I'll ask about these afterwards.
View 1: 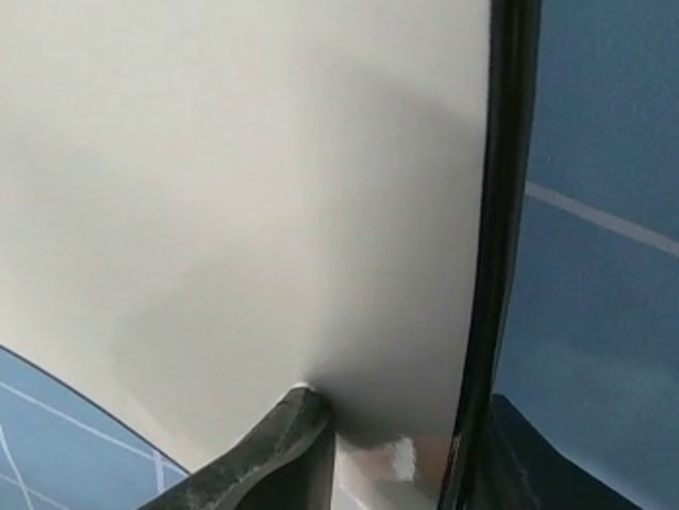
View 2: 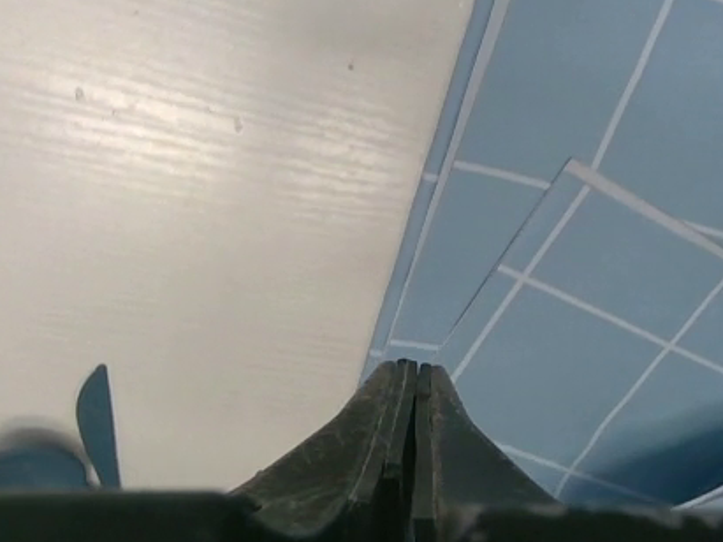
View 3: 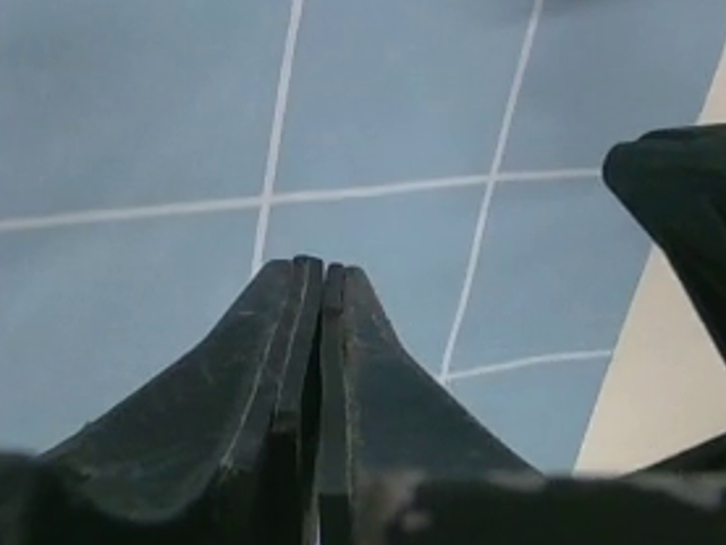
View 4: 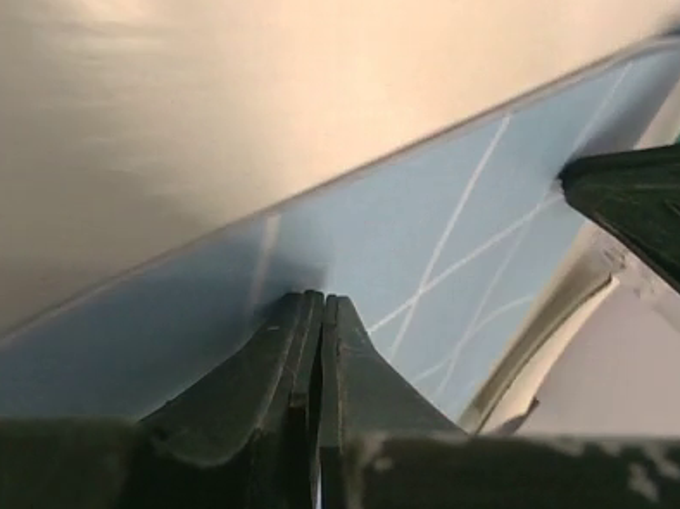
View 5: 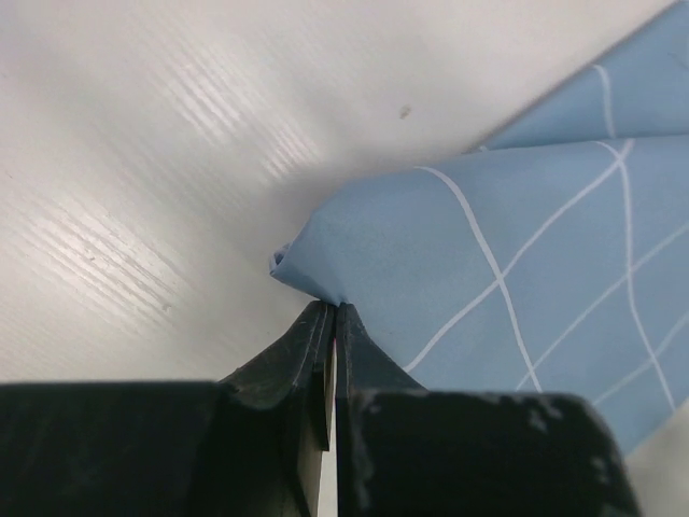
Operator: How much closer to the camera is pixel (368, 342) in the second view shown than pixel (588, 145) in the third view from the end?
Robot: 6.3 centimetres
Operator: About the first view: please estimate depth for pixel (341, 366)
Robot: about 17.6 centimetres
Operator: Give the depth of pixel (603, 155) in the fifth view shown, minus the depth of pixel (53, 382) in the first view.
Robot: -4.7 centimetres
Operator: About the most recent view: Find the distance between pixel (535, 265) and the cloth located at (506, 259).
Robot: about 2.1 centimetres
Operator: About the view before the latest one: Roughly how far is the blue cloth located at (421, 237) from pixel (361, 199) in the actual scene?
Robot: about 4.7 centimetres
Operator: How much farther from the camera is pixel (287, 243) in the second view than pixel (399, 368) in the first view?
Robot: 10.5 centimetres
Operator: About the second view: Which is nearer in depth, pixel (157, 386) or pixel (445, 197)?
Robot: pixel (445, 197)
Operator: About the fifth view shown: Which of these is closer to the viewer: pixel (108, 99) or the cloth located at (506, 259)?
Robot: pixel (108, 99)
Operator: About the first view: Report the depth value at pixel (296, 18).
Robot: about 13.4 centimetres
